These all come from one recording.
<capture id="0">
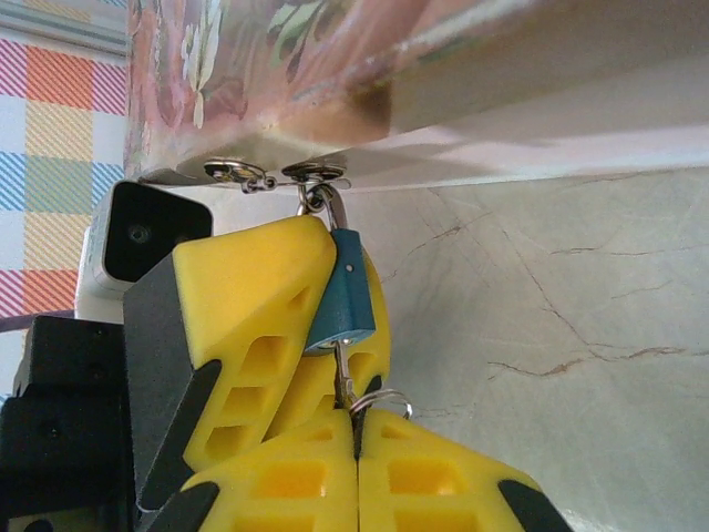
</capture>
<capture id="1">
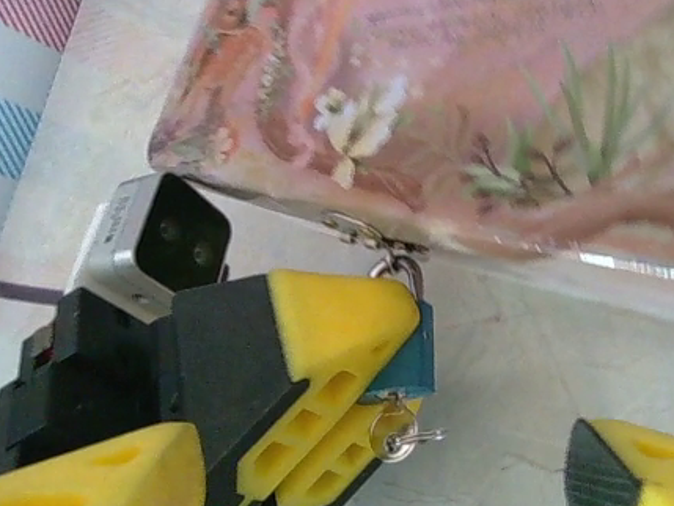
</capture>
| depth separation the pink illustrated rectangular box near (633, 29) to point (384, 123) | 4.6cm |
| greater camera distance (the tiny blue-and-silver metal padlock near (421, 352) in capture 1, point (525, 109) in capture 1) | the tiny blue-and-silver metal padlock near (421, 352) in capture 1 |
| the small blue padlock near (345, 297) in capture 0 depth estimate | 9.3cm |
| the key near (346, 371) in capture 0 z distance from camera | 9.9cm |
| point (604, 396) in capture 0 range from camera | 10.5cm |
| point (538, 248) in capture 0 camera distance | 12.0cm |
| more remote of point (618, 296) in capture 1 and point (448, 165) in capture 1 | point (618, 296) in capture 1 |
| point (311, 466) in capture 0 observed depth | 7.1cm |
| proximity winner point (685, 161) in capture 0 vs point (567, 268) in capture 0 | point (685, 161) in capture 0 |
